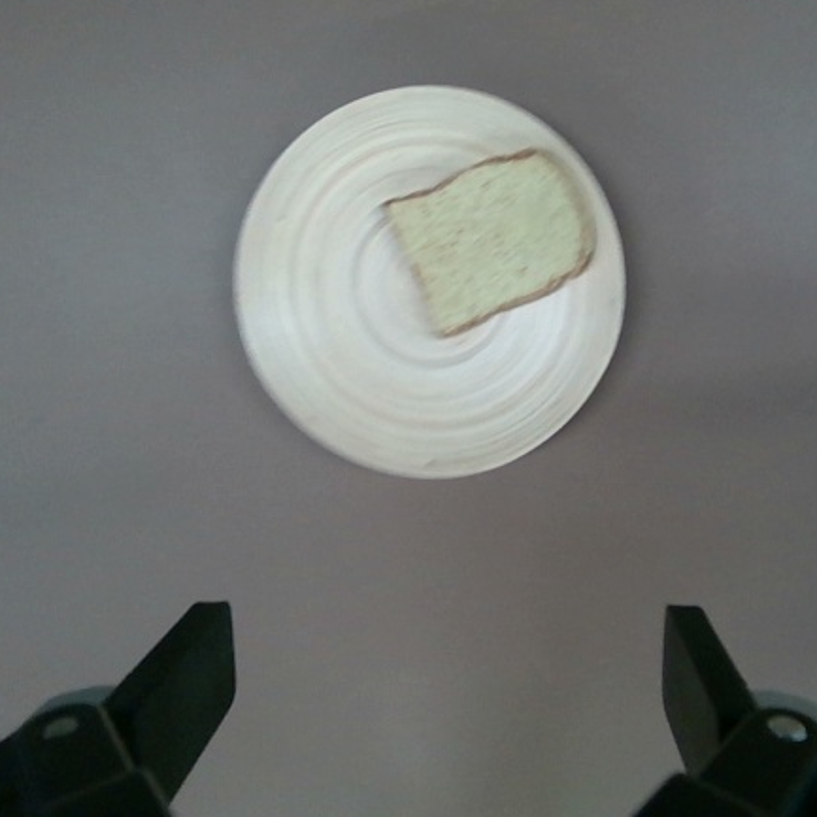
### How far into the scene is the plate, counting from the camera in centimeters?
61

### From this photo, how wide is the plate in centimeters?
31

